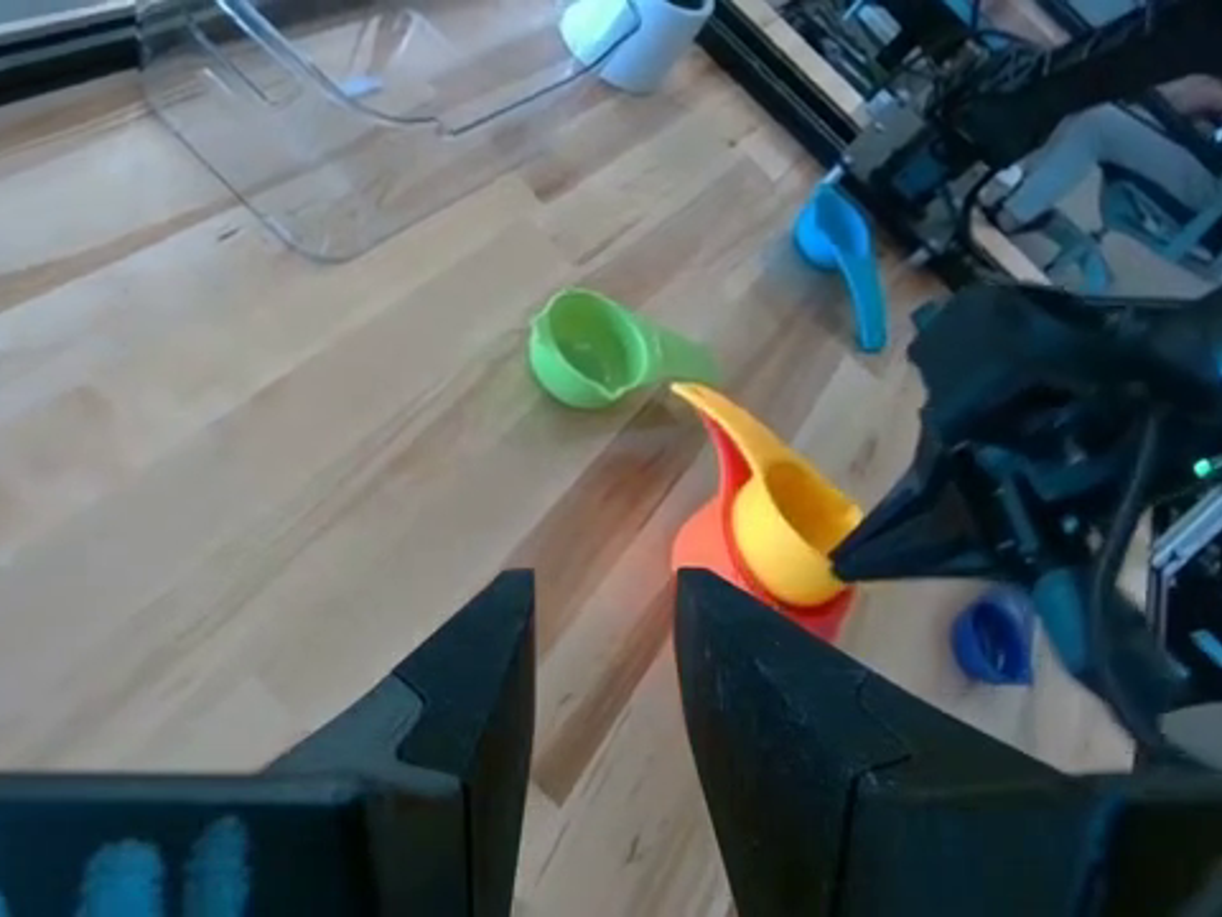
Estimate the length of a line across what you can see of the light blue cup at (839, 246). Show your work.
Real span ≈ 11.1 cm
Opposite edges: (810, 200), (885, 318)
Span in the image = √((885 − 810)² + (318 − 200)²) = 140 px
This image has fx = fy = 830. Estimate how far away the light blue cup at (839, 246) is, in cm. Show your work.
Depth = focal length × real span ÷ span in the image = 830 × 11.1 ÷ 140 = 65.8 cm
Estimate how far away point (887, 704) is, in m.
0.069
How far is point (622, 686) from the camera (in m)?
0.392
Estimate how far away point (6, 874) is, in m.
0.036
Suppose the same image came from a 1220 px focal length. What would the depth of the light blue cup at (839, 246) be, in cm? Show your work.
Depth = focal length × real span ÷ span in the image = 1220 × 11.1 ÷ 140 = 96.7 cm
